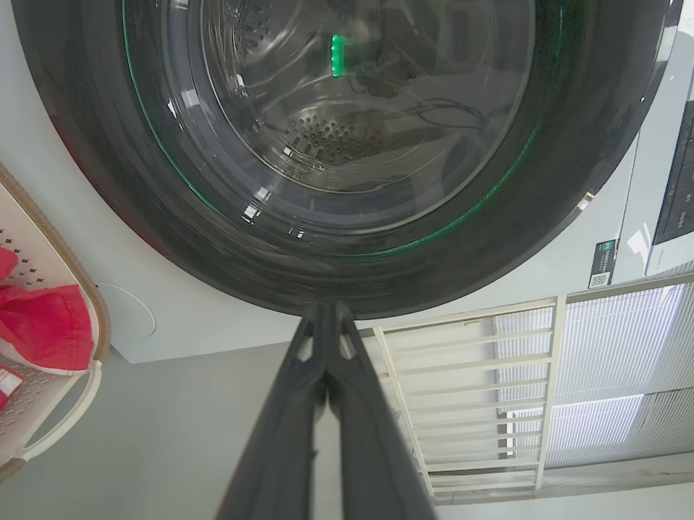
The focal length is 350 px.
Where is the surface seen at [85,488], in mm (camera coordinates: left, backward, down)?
(377, -465, 330)

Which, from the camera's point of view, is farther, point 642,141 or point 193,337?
point 193,337

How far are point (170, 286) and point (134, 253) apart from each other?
0.058 meters

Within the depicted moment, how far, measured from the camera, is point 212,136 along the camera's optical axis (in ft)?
1.169

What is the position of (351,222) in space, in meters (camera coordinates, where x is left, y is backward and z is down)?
(-0.005, -0.398, -0.042)

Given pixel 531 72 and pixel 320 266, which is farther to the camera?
pixel 320 266

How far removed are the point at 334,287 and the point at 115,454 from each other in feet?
1.530

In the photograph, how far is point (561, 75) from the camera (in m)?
0.279

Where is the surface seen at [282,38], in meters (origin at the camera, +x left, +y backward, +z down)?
(0.059, -0.323, -0.201)

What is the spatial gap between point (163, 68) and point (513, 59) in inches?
11.74

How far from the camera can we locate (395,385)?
69.76 inches

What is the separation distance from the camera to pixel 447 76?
1.056 ft

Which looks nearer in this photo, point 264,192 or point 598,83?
point 598,83

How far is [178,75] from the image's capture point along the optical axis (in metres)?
0.315

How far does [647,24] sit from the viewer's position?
0.234m

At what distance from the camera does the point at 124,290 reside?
1.494 feet

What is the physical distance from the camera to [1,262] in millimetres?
318

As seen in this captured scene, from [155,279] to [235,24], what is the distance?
0.302 m

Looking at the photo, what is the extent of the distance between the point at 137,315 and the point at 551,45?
0.546 metres

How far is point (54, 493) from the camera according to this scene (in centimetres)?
42.3

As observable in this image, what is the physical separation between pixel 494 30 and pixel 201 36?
0.248 m
